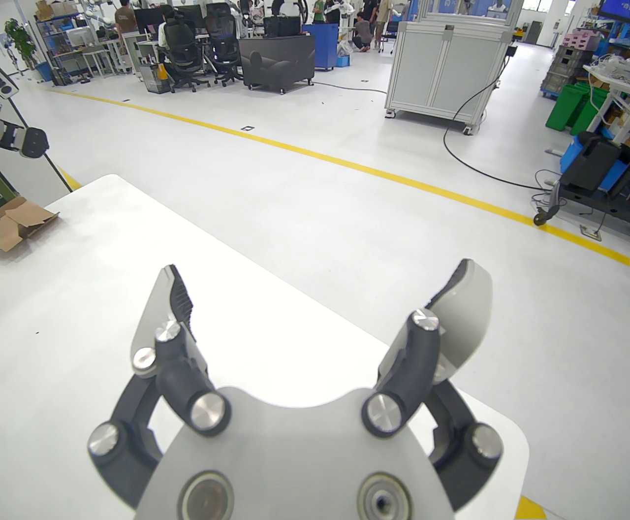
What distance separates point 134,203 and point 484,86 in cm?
280.7

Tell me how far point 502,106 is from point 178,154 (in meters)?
4.02

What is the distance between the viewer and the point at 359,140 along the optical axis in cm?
212.0

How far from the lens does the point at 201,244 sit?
1.476ft

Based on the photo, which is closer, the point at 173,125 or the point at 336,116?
the point at 173,125

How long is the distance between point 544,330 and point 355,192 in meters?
1.21

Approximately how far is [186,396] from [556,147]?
348.2 cm

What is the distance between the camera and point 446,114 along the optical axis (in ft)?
7.46

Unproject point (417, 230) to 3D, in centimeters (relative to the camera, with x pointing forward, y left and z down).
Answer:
(134.7, -62.1, -9.8)

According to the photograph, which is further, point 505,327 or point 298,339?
point 505,327

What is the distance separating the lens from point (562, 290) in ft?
3.41

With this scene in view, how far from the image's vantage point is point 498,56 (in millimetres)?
1808

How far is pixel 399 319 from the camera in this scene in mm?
971

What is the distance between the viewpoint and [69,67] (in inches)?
97.09

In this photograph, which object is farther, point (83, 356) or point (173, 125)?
point (173, 125)

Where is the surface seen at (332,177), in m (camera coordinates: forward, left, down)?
(1.710, -0.169, -0.506)

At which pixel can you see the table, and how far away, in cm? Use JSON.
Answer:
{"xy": [289, 328], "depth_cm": 33.4}

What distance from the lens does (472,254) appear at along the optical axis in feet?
3.98
